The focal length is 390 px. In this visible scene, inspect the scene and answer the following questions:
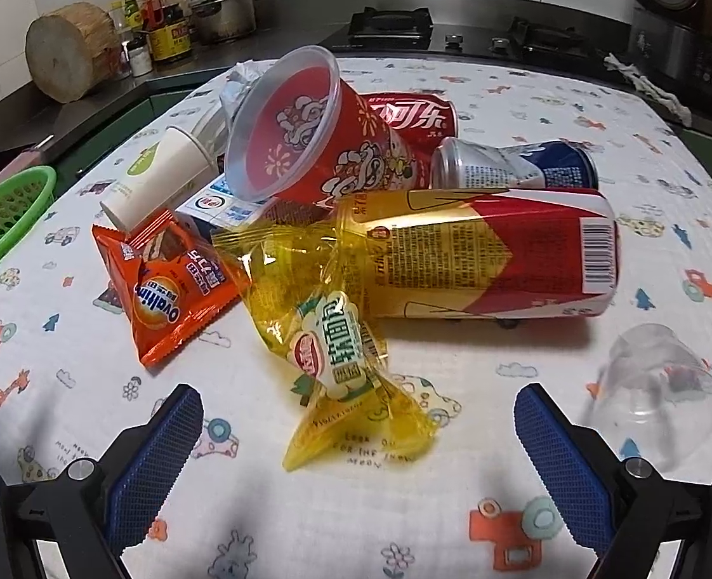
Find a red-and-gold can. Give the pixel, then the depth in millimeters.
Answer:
(483, 253), 167 millimeters

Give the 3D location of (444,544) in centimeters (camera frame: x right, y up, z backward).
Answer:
(3.6, -10.5, -13.3)

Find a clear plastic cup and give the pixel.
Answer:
(655, 393)

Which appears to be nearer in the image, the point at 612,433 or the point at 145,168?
the point at 612,433

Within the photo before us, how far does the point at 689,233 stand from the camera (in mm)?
249

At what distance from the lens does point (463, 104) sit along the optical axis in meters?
0.43

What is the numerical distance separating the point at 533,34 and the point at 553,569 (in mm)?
1026

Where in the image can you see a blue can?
(515, 167)

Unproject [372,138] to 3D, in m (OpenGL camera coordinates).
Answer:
(0.009, 0.079, -0.194)

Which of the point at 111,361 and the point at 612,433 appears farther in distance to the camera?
the point at 111,361

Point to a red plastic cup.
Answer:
(311, 139)

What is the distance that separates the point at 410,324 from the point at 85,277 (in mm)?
255

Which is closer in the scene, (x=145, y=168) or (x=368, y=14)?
(x=145, y=168)

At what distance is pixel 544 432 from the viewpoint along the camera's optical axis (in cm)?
9.1

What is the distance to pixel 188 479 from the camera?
157 mm

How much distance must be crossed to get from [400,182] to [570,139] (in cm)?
27.5

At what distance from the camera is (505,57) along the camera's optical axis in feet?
2.25

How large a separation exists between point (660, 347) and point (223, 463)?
0.22 metres

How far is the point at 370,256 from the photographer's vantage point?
173mm

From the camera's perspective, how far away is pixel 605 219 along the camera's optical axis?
0.509 ft

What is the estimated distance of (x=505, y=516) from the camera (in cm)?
13.7

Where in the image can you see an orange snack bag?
(171, 285)

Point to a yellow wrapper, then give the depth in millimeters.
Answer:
(336, 336), 133 millimeters
